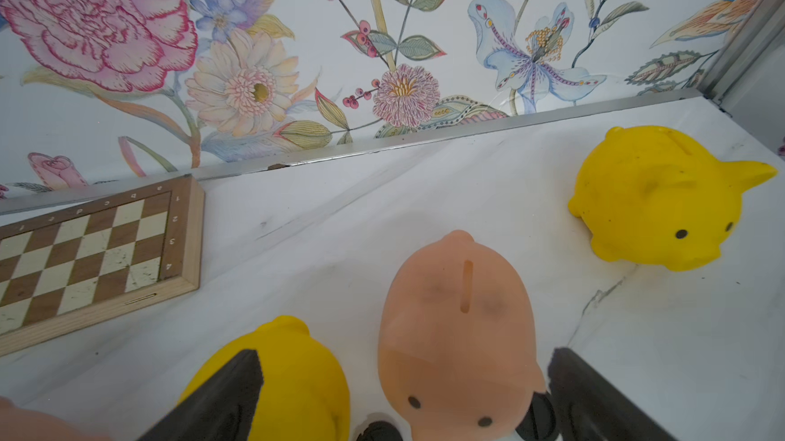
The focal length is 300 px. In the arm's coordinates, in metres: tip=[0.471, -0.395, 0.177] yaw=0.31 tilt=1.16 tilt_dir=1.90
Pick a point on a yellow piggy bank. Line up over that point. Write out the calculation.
Yellow piggy bank: pixel (656, 200)
Going straight down, the gripper lands at: (410, 403)
Error right in the image ≈ 0.177 m
Error up in the image ≈ 0.113 m
Image right, in the arm's axes = (cos(yaw), sin(yaw)) = (cos(0.31), sin(0.31)) = (0.952, 0.305)
Image up, in the arm's axes = (-sin(yaw), cos(yaw)) = (-0.305, 0.952)
Move = error right · image right + error up · image up = 0.177 · (0.952, 0.305) + 0.113 · (-0.305, 0.952) = (0.134, 0.162) m
New position = tip + move = (0.471, -0.395) + (0.134, 0.162) = (0.605, -0.233) m
Length of the move = √(0.134² + 0.162²) = 0.210 m
Lined up already (within 0.02 m)? 0.210 ≥ 0.02, so no
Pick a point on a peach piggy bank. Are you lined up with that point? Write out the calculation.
Peach piggy bank: pixel (462, 378)
Going straight down, the gripper lands at: (410, 403)
Error right in the image ≈ 0.026 m
Error up in the image ≈ 0.009 m
Image right, in the arm's axes = (cos(yaw), sin(yaw)) = (cos(0.31), sin(0.31)) = (0.952, 0.305)
Image up, in the arm's axes = (-sin(yaw), cos(yaw)) = (-0.305, 0.952)
Move = error right · image right + error up · image up = 0.026 · (0.952, 0.305) + 0.009 · (-0.305, 0.952) = (0.022, 0.016) m
New position = tip + move = (0.471, -0.395) + (0.022, 0.016) = (0.493, -0.379) m
Length of the move = √(0.022² + 0.016²) = 0.027 m
Lined up (within 0.02 m)? 0.027 ≥ 0.02, so no
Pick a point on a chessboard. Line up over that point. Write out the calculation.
Chessboard: pixel (83, 264)
Going straight down, the gripper lands at: (410, 403)
Error right in the image ≈ -0.296 m
Error up in the image ≈ 0.108 m
Image right, in the arm's axes = (cos(yaw), sin(yaw)) = (cos(0.31), sin(0.31)) = (0.952, 0.305)
Image up, in the arm's axes = (-sin(yaw), cos(yaw)) = (-0.305, 0.952)
Move = error right · image right + error up · image up = -0.296 · (0.952, 0.305) + 0.108 · (-0.305, 0.952) = (-0.315, 0.013) m
New position = tip + move = (0.471, -0.395) + (-0.315, 0.013) = (0.156, -0.382) m
Length of the move = √((-0.315)² + 0.013²) = 0.315 m
Lined up already (within 0.02 m)? 0.315 ≥ 0.02, so no
